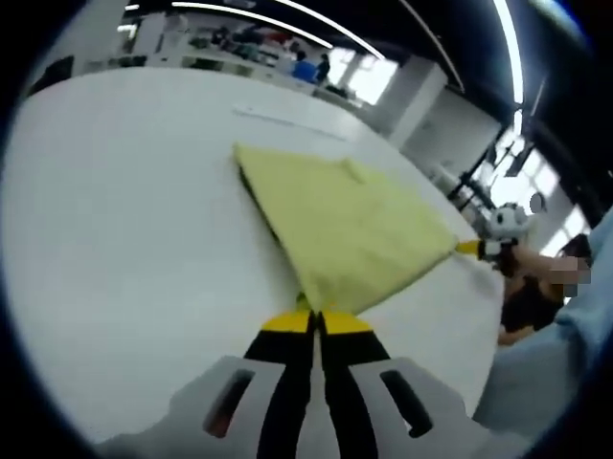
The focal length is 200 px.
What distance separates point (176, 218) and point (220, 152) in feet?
0.385

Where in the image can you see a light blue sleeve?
(575, 325)

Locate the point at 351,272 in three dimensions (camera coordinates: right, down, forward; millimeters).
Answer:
(30, 38, 160)

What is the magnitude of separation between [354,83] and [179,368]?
612.4 centimetres

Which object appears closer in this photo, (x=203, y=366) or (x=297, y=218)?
(x=203, y=366)

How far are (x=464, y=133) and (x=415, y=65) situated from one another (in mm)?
1889

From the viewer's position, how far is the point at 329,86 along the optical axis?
2277mm

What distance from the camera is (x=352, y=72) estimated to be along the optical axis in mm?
4537

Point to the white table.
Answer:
[116,221]

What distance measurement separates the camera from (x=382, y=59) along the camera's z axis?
3.824 m

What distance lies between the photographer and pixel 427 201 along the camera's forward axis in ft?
1.563

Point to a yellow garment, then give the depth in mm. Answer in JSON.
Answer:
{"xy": [340, 225], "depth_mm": 198}

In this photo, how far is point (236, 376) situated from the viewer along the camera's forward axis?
52 millimetres

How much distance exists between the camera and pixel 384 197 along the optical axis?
303 millimetres

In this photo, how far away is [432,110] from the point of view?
3.829 meters

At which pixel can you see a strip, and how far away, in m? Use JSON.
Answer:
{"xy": [278, 116], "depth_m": 0.403}

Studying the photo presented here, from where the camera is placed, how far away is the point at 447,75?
2.916 metres

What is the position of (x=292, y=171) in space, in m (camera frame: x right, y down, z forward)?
(-0.025, -0.061, 0.228)

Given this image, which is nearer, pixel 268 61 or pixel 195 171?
pixel 195 171

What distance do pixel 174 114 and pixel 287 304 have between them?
1.070ft

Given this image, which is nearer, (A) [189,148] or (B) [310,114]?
(A) [189,148]
